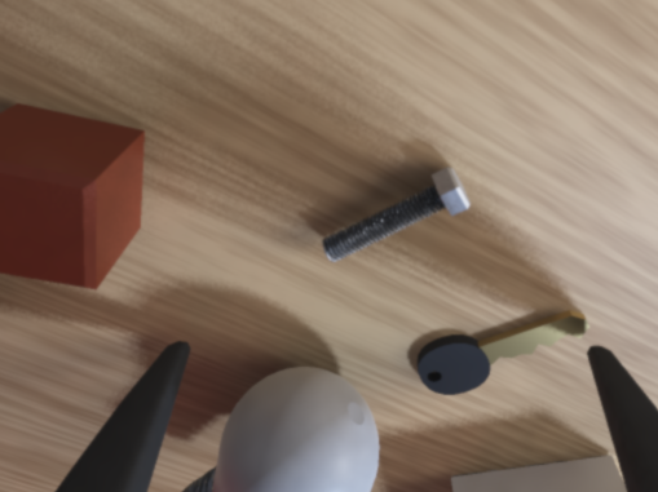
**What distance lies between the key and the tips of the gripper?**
about 0.9 inches

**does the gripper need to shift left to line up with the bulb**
yes

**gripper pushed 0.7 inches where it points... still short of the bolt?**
no

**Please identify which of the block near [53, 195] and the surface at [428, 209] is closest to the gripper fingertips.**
the surface at [428, 209]

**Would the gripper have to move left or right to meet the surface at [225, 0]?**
left

